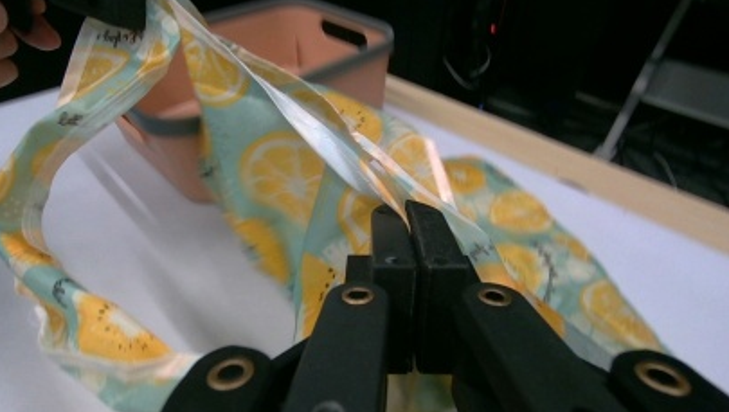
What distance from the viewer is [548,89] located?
140.6 centimetres

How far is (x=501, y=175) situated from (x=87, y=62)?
0.295 m

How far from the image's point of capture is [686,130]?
1.612 meters

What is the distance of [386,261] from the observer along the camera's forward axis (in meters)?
0.081

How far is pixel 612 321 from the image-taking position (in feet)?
0.719

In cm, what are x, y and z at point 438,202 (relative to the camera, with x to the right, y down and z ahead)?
(2.3, -0.1, 12.0)

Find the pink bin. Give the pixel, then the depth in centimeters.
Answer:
(279,33), 51.0 centimeters

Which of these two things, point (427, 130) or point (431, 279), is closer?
point (431, 279)

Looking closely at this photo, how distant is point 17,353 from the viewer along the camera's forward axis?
245 mm

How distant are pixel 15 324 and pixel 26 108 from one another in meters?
0.321

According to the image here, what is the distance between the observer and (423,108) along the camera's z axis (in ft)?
1.576

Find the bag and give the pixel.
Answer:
[279,168]

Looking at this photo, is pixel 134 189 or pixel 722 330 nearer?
pixel 722 330

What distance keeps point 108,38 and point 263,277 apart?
0.566 ft

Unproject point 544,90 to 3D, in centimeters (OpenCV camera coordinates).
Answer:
(65.6, -41.9, 141.8)

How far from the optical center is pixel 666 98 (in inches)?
52.23

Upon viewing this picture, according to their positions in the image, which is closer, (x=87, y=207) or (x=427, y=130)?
(x=87, y=207)

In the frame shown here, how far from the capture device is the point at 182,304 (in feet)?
0.880

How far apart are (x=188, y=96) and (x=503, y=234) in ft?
1.254
